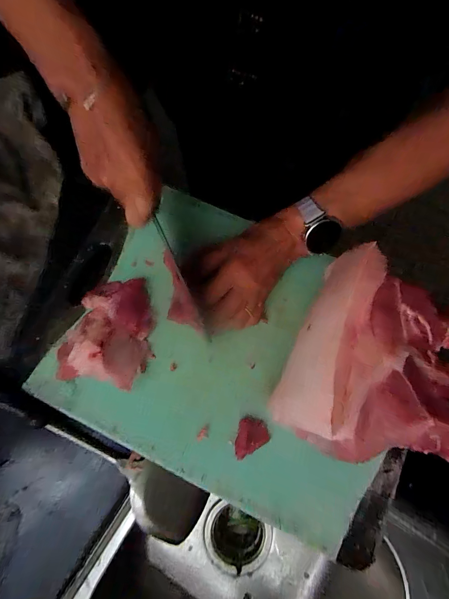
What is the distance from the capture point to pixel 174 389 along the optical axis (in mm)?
331

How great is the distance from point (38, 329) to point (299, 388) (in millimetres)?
306

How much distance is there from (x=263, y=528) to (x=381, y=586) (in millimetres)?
190

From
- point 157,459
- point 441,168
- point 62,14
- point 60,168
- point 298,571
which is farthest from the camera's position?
point 298,571

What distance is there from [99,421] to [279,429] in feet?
0.65

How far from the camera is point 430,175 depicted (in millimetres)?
270

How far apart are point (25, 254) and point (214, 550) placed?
1.724ft

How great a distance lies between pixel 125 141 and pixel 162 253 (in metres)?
0.14

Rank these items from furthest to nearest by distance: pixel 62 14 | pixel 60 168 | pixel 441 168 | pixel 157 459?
1. pixel 60 168
2. pixel 157 459
3. pixel 441 168
4. pixel 62 14

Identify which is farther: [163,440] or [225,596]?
[225,596]

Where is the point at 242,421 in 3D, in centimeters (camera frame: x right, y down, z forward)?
(2.0, 13.2, 31.6)

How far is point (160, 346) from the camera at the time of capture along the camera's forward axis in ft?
1.13

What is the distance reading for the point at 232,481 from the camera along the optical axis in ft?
1.00

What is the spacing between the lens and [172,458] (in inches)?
12.10

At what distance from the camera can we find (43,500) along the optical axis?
1.042 ft

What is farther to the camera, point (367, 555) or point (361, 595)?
point (361, 595)

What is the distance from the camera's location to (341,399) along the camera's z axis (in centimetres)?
24.3

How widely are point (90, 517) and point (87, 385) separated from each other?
0.467ft

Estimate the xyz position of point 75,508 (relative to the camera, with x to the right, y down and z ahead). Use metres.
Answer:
(-0.164, 0.230, 0.322)

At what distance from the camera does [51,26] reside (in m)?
0.22

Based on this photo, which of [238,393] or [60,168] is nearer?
[238,393]

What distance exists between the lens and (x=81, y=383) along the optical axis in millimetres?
328

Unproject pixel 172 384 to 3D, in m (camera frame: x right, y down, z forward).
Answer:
(-0.059, 0.097, 0.333)
